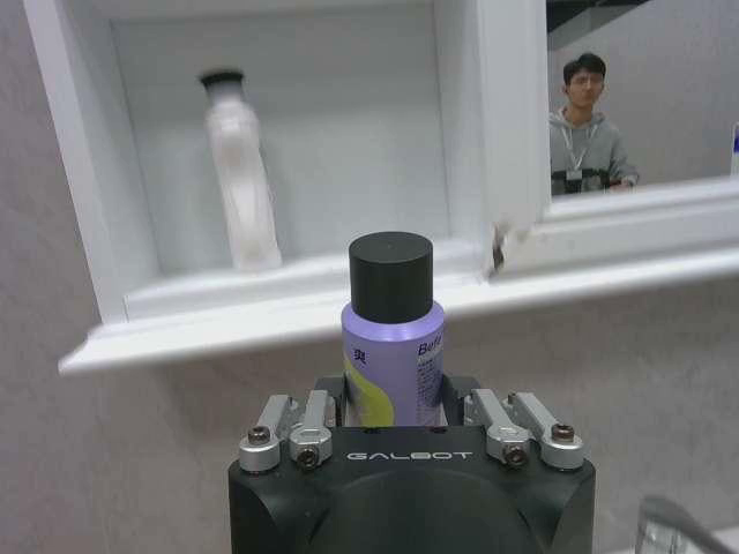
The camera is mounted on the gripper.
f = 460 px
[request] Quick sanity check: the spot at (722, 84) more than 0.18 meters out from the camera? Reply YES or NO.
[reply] YES
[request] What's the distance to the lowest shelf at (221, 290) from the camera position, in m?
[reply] 0.338 meters
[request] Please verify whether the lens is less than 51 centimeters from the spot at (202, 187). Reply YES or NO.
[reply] YES
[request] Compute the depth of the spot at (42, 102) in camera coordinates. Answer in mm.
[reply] 377 millimeters
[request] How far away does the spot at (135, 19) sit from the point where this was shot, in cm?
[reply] 36.2 centimeters
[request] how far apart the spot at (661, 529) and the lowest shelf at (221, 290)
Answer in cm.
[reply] 46.6 centimeters
